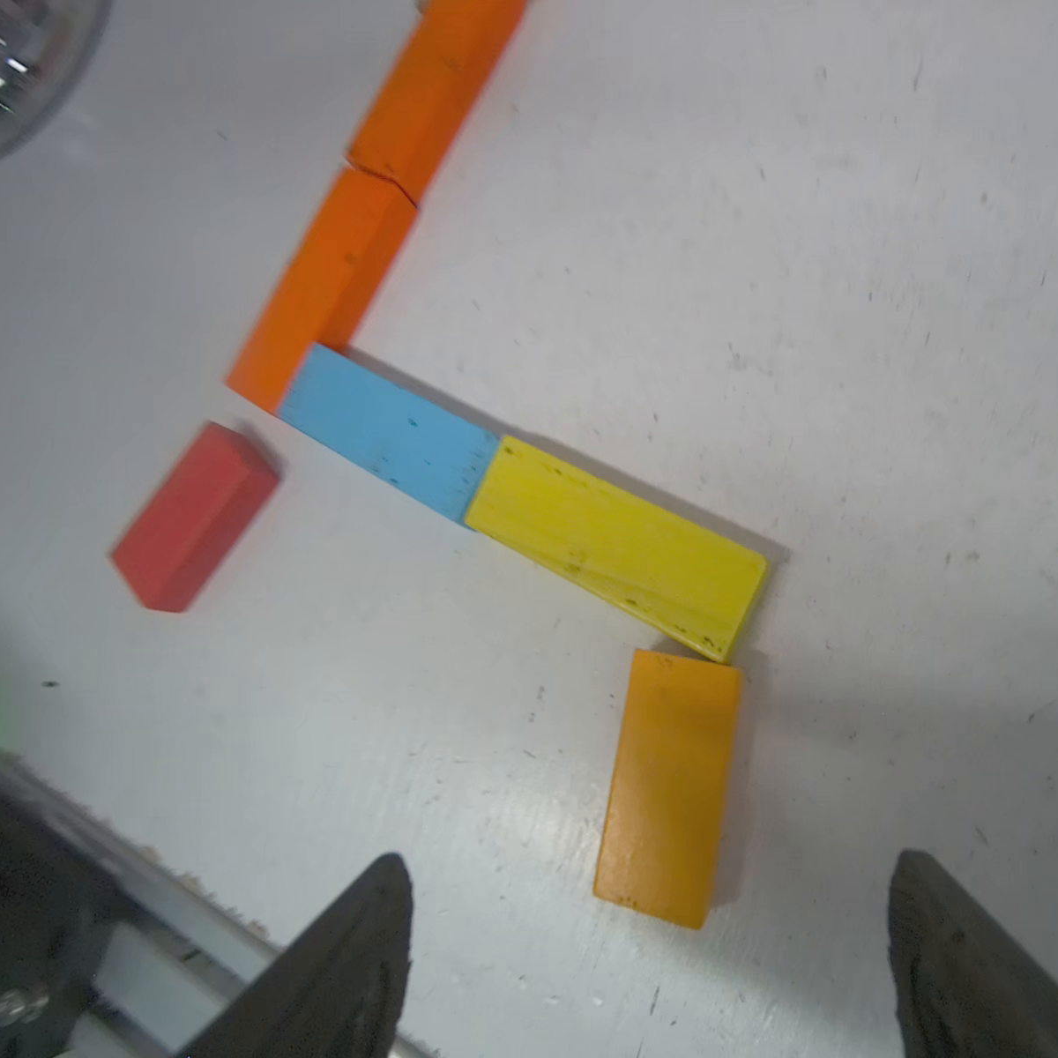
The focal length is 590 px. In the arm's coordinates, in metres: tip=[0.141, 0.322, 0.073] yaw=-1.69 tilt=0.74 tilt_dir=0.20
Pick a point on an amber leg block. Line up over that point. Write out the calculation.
Amber leg block: pixel (670, 787)
Going straight down, the gripper lands at: (692, 825)
Offset right in the image ≈ -0.006 m
Offset up in the image ≈ 0.008 m
Image right, in the arm's axes = (cos(yaw), sin(yaw)) = (cos(-1.69), sin(-1.69)) = (-0.119, -0.993)
Image up, in the arm's axes = (-sin(yaw), cos(yaw)) = (0.993, -0.119)
Move = offset right × image right + offset up × image up = -0.006 × (-0.119, -0.993) + 0.008 × (0.993, -0.119) = (0.009, 0.005) m
Target = tip + move = (0.141, 0.322) + (0.009, 0.005) = (0.150, 0.327) m
Distance to move = √(0.009² + 0.005²) = 0.010 m
Lined up before moving (within 0.02 m)? 0.010 < 0.02, so yes
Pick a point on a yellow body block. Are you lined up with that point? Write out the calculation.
Yellow body block: pixel (615, 546)
Going straight down, the gripper lands at: (692, 825)
Offset right in the image ≈ -0.020 m
Offset up in the image ≈ 0.066 m
Image right, in the arm's axes = (cos(yaw), sin(yaw)) = (cos(-1.69), sin(-1.69)) = (-0.119, -0.993)
Image up, in the arm's axes = (-sin(yaw), cos(yaw)) = (0.993, -0.119)
Move = offset right × image right + offset up × image up = -0.020 × (-0.119, -0.993) + 0.066 × (0.993, -0.119) = (0.068, 0.012) m
Target = tip + move = (0.141, 0.322) + (0.068, 0.012) = (0.209, 0.334) m
Distance to move = √(0.068² + 0.012²) = 0.069 m
Lined up (within 0.02 m)? 0.069 ≥ 0.02, so no
